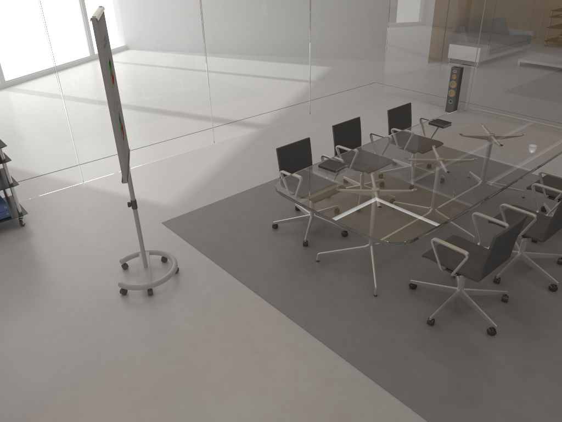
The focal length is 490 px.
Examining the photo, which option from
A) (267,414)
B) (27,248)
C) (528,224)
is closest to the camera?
(267,414)

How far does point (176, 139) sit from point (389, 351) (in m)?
4.24

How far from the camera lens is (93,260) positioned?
4.36 meters

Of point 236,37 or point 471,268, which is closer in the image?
point 471,268

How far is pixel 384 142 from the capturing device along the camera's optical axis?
4.75m

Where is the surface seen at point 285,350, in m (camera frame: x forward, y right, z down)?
(3.34, 0.03, 0.96)

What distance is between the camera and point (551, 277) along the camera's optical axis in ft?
12.6

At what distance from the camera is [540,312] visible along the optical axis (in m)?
3.61

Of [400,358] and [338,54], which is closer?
[400,358]

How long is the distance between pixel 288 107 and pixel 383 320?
4717 mm

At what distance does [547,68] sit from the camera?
22.0 feet

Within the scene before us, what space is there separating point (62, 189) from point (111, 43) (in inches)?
69.4

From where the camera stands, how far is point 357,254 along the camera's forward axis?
4336 mm

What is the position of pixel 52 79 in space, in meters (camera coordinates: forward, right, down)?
(5.19, -2.44, -1.40)

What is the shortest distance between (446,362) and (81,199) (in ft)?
13.6

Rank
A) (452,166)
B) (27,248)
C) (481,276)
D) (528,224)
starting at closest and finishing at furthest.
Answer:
(481,276) → (528,224) → (452,166) → (27,248)

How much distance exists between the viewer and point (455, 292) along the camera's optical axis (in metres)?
3.64

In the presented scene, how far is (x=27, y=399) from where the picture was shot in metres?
3.03

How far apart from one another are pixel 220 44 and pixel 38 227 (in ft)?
10.6

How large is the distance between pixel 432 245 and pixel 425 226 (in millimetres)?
154

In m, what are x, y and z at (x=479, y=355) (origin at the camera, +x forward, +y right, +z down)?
(3.25, 1.33, 0.96)

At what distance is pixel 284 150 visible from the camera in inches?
178

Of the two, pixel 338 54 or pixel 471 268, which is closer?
pixel 471 268
